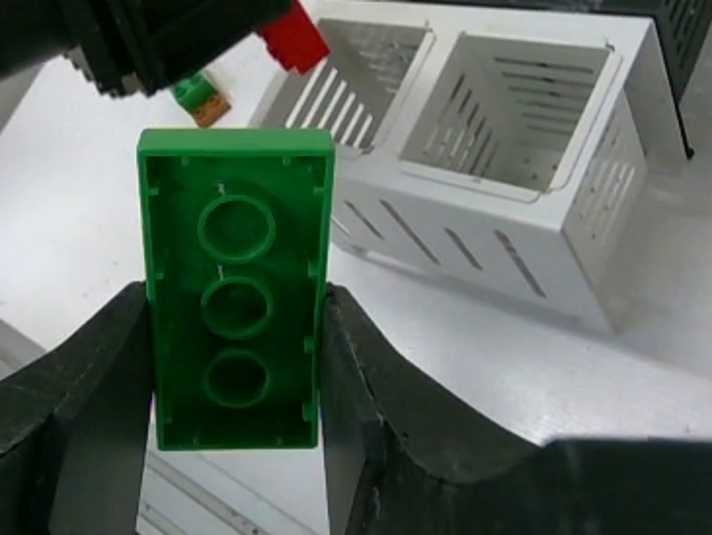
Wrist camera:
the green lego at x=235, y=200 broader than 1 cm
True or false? true
